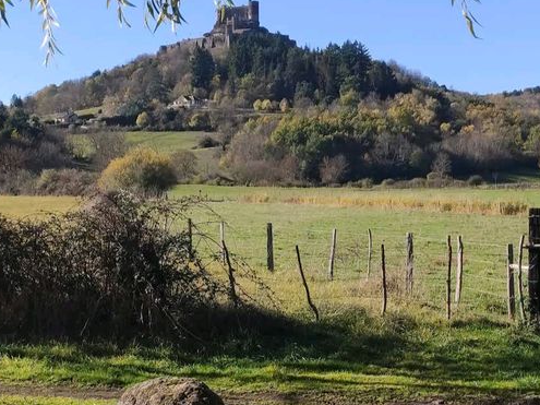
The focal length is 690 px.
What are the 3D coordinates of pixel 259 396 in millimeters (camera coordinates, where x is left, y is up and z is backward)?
(145, -2582, -9158)

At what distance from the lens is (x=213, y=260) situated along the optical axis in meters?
13.8

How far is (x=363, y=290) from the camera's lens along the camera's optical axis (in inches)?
595

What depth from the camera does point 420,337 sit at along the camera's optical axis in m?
11.7

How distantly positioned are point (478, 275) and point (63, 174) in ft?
177

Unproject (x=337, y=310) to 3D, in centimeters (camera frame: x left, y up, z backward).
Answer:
(-125, -199, -1277)

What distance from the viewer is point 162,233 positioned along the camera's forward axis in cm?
1228

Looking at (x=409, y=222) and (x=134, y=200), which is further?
(x=409, y=222)

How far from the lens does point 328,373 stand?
10145 mm

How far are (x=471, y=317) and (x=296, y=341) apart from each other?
11.9 ft

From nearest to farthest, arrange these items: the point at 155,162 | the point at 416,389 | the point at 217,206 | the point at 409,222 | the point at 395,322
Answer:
the point at 416,389, the point at 395,322, the point at 409,222, the point at 217,206, the point at 155,162

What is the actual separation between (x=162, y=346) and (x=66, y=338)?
62.9 inches

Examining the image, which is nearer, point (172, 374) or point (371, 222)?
point (172, 374)

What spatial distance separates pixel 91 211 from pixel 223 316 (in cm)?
303

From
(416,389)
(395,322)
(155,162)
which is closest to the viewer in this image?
(416,389)

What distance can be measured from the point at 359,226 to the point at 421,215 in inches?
291

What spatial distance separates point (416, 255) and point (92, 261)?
1570 centimetres

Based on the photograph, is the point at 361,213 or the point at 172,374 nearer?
the point at 172,374

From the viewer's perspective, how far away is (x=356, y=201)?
5177cm

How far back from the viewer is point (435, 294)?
16559 mm

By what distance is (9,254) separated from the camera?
1218cm

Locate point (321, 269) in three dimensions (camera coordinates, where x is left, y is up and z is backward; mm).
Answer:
(-1528, -1986, -20655)

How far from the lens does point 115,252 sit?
1198 centimetres
